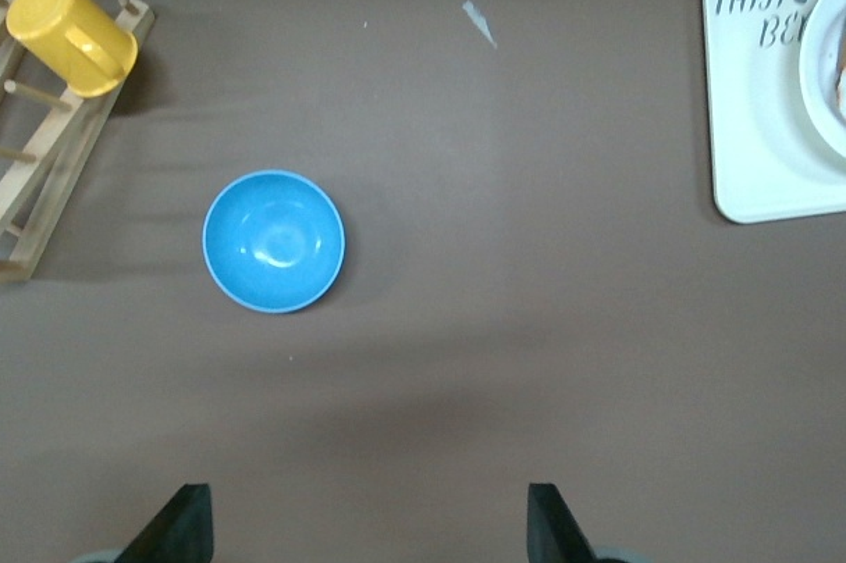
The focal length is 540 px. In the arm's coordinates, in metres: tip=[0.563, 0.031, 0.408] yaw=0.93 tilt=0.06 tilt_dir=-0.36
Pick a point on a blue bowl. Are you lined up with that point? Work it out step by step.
Blue bowl: at (272, 230)
Where the gripper would land: (389, 294)
Error right in the image ≈ -0.117 m
Error up in the image ≈ 0.071 m
Image right, in the arm's axes = (cos(yaw), sin(yaw)) = (cos(0.93), sin(0.93)) = (0.598, 0.802)
Image up, in the arm's axes = (-sin(yaw), cos(yaw)) = (-0.802, 0.598)
Move = error right × image right + error up × image up = -0.117 × (0.598, 0.802) + 0.071 × (-0.802, 0.598) = (-0.127, -0.051) m
Goal = tip + move = (0.563, 0.031) + (-0.127, -0.051) = (0.436, -0.020) m
Distance to move = √((-0.127)² + (-0.051)²) = 0.137 m
Lined up (within 0.02 m)? 0.137 ≥ 0.02, so no
